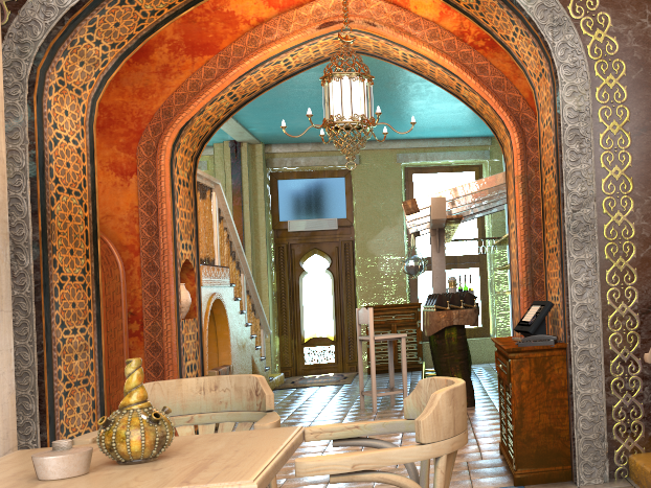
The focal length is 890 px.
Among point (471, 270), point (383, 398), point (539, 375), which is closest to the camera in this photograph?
point (539, 375)

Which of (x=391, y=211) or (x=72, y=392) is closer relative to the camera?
(x=72, y=392)

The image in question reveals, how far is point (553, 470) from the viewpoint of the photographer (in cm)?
641

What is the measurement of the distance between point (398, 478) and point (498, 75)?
7.50 metres

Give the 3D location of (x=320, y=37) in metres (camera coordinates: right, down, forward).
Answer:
(-0.06, -2.23, 10.08)

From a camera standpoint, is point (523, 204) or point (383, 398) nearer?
point (523, 204)

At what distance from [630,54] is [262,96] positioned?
790 centimetres

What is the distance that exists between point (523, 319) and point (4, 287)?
3885mm

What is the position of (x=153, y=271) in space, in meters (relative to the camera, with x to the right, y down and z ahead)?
(-1.67, 0.29, 9.98)

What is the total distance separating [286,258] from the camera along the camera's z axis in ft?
58.5

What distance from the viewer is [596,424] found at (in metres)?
6.22

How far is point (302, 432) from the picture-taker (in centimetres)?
355

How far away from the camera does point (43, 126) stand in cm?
699

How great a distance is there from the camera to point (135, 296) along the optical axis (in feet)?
32.8

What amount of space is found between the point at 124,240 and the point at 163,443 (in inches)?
280

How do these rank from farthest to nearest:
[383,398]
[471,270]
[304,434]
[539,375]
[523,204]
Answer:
1. [471,270]
2. [383,398]
3. [523,204]
4. [539,375]
5. [304,434]

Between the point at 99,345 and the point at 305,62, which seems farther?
the point at 305,62

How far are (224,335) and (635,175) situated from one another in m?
7.14

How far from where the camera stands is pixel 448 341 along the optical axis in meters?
11.1

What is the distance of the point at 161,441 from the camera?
3.11 metres

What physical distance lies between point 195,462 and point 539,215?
7.14 m

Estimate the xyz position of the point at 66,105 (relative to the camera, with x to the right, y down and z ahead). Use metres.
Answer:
(-1.84, -1.02, 7.41)

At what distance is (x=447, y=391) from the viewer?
2960 mm
